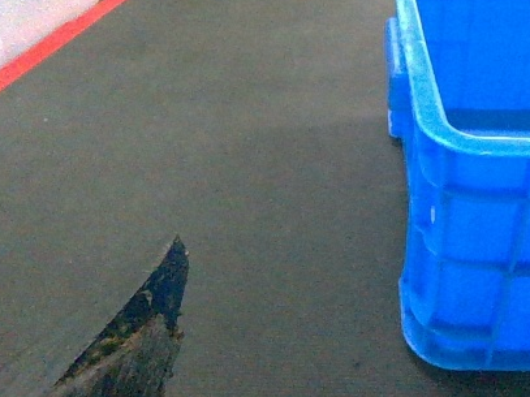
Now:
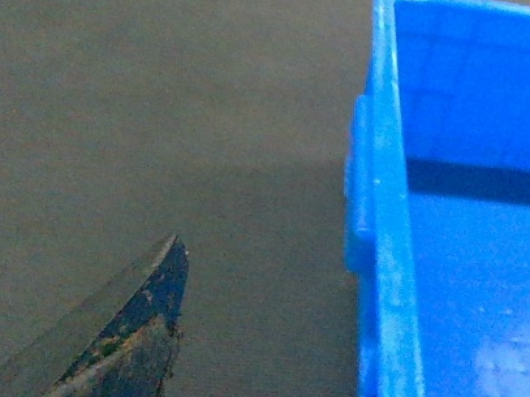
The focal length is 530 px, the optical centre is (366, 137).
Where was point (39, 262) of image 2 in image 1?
[155, 190]
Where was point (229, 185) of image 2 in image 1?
[294, 138]
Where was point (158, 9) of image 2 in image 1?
[221, 39]
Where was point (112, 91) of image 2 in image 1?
[194, 90]
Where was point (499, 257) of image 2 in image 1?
hidden
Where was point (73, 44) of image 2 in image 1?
[159, 65]
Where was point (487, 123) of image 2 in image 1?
[500, 66]
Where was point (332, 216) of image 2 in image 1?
[380, 151]
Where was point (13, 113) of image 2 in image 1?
[121, 108]
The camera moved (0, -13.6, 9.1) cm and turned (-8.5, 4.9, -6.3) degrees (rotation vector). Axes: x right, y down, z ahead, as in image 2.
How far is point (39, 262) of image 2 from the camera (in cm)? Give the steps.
In image 1: (155, 190)
Lens distortion: small
Corrected for the turn = (155, 190) rotated by (8.5, -4.9, 6.3) degrees = (100, 85)
Disparity in y = 85 − 262 = -177 px
Pixels from centre = 85 − 137 = -52 px
Depth = (focal length × move down − pixels from centre × move ahead) / disparity = (530 × (-13.6) − (-52) × 9.1) / (-177) = (-7208 − (-473.2)) / (-177) = -6734.8 / (-177) = 38.0 cm
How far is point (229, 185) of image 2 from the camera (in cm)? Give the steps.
In image 1: (294, 138)
Lens distortion: small
Corrected for the turn = (294, 138) rotated by (8.5, -4.9, 6.3) degrees = (251, 48)
Disparity in y = 48 − 185 = -137 px
Pixels from centre = 48 − 137 = -89 px
Depth = (focal length × move down − pixels from centre × move ahead) / disparity = (530 × (-13.6) − (-89) × 9.1) / (-137) = (-7208 − (-809.9)) / (-137) = -6398.1 / (-137) = 46.7 cm
